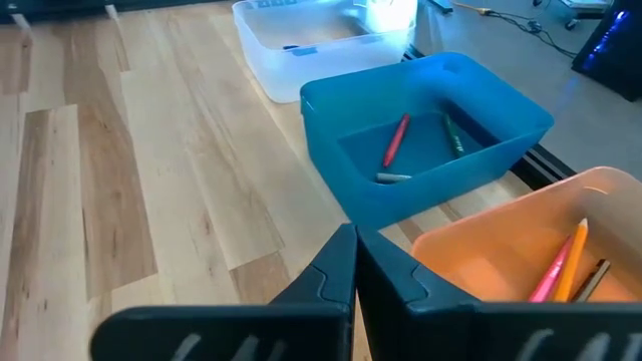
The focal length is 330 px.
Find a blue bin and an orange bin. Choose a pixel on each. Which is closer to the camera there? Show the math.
Blue bin: at (355, 104), depth ≈ 31.3 cm
Orange bin: at (492, 252), depth ≈ 25.1 cm
Compare the depths: 25.1 < 31.3
Closer to the camera: orange bin
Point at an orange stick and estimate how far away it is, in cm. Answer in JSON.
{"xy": [563, 292], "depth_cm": 21.8}
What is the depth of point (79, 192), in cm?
26.5
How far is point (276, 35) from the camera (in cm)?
43.0
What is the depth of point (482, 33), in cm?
257.9
